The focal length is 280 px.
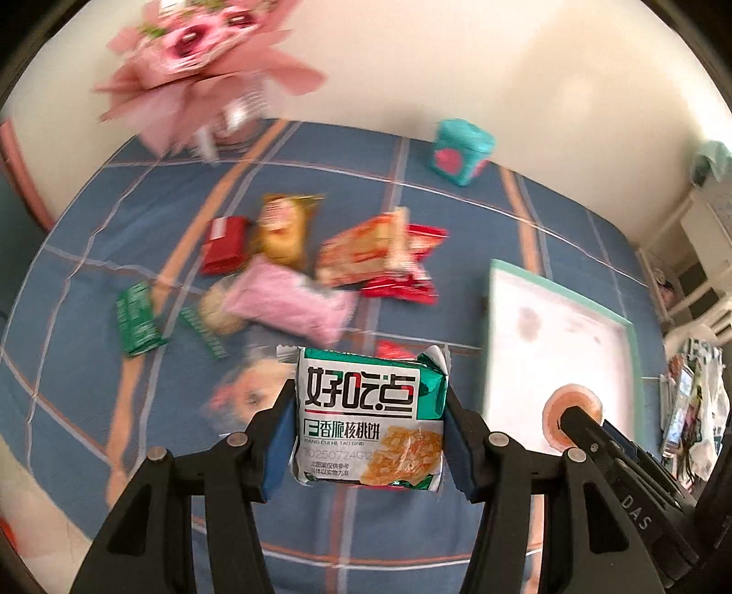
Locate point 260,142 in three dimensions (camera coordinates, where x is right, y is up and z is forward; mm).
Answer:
(-180, 294, 396)

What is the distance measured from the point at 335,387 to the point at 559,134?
56.0 centimetres

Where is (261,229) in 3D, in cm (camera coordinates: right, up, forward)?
(-10.5, 8.4, 26.1)

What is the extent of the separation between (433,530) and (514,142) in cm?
57.9

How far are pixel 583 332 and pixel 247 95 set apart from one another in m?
0.55

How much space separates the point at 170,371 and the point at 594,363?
505 mm

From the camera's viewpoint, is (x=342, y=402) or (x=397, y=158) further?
(x=397, y=158)

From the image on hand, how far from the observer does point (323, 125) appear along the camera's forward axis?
437mm

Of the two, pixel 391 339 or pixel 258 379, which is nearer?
pixel 258 379

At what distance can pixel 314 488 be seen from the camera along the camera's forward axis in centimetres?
19.8

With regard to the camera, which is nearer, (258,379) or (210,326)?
(258,379)

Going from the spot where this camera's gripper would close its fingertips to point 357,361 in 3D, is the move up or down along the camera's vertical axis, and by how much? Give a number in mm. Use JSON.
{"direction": "up", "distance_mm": 18}

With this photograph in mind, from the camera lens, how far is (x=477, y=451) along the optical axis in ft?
0.23

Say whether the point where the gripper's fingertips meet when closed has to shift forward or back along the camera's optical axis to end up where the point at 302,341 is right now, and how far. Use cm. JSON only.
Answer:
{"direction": "forward", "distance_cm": 11.4}

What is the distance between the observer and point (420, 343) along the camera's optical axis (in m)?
0.27

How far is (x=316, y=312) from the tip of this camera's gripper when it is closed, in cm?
12.3

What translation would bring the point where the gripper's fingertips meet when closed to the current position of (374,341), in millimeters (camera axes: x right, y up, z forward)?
(9, 8, 135)

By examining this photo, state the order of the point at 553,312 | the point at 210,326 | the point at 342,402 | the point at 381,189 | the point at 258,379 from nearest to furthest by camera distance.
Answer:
the point at 342,402 < the point at 258,379 < the point at 210,326 < the point at 553,312 < the point at 381,189

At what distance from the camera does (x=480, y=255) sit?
1.090 feet

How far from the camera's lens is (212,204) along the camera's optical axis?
0.32 metres

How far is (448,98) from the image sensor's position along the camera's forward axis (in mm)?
350

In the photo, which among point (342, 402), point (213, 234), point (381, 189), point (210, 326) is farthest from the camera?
point (381, 189)

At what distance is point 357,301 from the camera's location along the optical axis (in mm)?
281

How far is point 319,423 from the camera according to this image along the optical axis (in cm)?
9.3

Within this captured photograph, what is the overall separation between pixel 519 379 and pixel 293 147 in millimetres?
462

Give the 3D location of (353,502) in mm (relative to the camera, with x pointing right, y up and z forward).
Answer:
(-9, -157, 196)

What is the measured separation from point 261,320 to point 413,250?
0.494 feet
